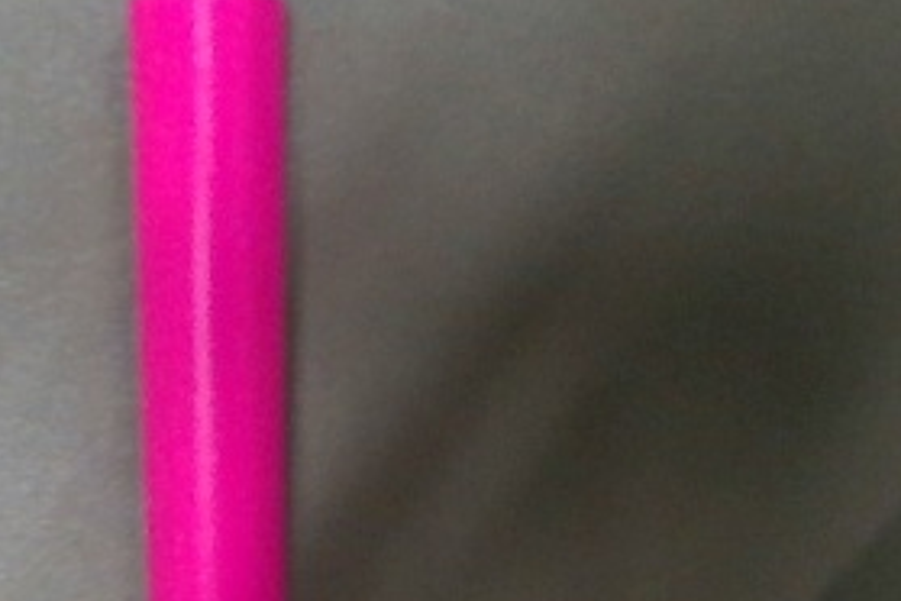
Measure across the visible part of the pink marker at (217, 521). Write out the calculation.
True size ≈ 1.5 cm
Edges: (148, 522), (287, 521)
Size in pixels = sqrt((287 - 148)^2 + (522 - 521)^2) = 139 px
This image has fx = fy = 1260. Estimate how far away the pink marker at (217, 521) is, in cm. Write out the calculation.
Depth = focal length * true size / size in pixels = 1260 * 1.5 / 139 = 13.6 cm
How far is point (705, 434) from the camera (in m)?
0.155
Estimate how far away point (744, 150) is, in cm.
14.8
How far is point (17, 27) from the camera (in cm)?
13.4
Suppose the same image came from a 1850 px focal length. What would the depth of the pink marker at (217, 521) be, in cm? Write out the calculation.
Depth = focal length * true size / size in pixels = 1850 * 1.5 / 139 = 20.0 cm
